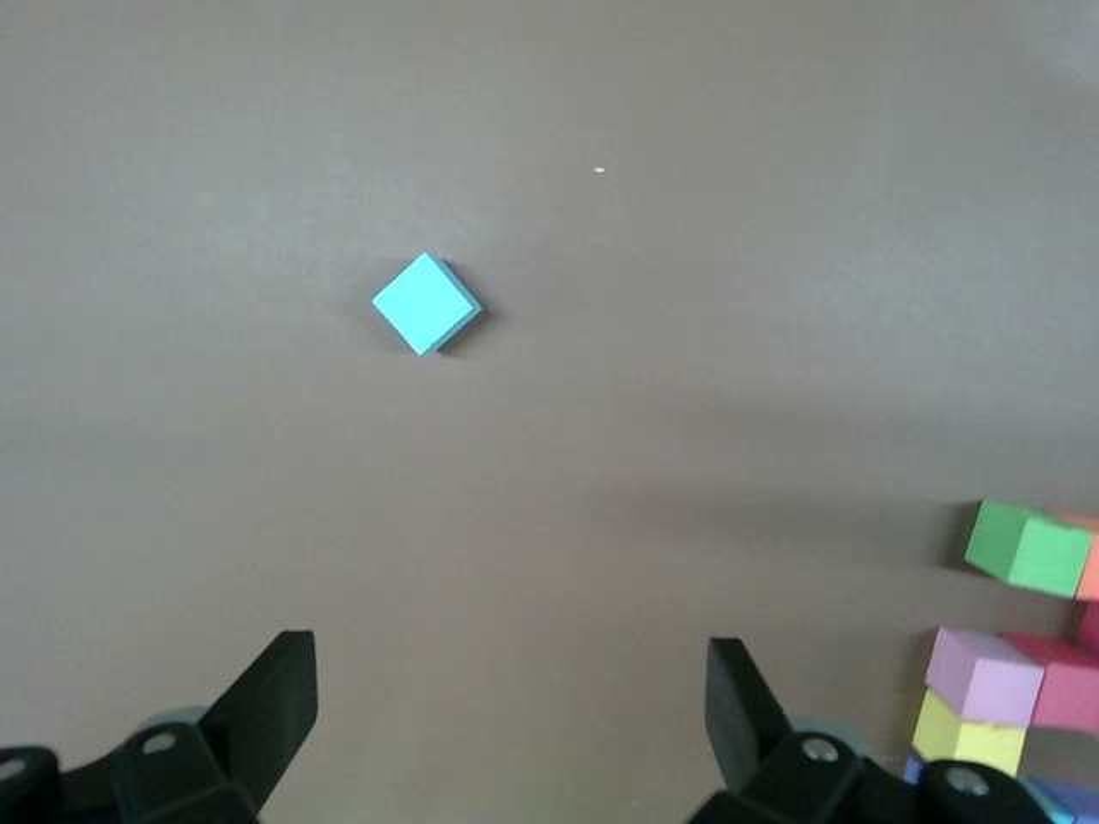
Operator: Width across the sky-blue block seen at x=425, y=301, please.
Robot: 6.4 cm
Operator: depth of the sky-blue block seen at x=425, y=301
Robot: 53.4 cm
